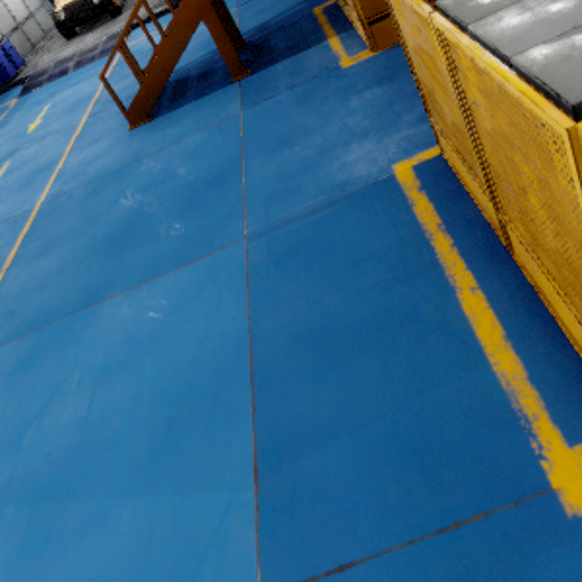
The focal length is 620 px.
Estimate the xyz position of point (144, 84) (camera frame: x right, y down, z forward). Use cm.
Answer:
(-287, -409, 1174)

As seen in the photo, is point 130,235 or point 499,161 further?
point 130,235

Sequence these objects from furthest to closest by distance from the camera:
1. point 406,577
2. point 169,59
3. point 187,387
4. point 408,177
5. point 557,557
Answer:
point 169,59
point 408,177
point 187,387
point 406,577
point 557,557

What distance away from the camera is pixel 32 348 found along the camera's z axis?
7636 millimetres

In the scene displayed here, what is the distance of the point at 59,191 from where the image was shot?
37.2 ft

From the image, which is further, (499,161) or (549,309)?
(549,309)

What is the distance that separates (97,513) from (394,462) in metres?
2.45

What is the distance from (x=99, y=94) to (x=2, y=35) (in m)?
11.9

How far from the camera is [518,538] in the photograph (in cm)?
375

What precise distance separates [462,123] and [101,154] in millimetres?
8820

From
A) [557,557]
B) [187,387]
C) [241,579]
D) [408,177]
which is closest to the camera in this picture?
[557,557]

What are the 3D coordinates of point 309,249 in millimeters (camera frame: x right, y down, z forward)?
(204, -488, 6615)

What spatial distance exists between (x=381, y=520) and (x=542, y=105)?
2.78 m

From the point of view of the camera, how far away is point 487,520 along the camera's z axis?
3.89 metres

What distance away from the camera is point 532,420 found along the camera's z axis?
418 centimetres

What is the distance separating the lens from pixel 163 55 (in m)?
11.4

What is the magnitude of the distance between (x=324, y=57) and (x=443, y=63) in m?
6.78

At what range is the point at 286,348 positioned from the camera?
570cm

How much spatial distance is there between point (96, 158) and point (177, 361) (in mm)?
7039

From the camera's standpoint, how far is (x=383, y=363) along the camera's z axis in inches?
200

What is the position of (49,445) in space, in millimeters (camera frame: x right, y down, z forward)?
(-2230, 1356, 6198)

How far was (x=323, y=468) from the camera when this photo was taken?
466cm

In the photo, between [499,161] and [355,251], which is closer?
[499,161]
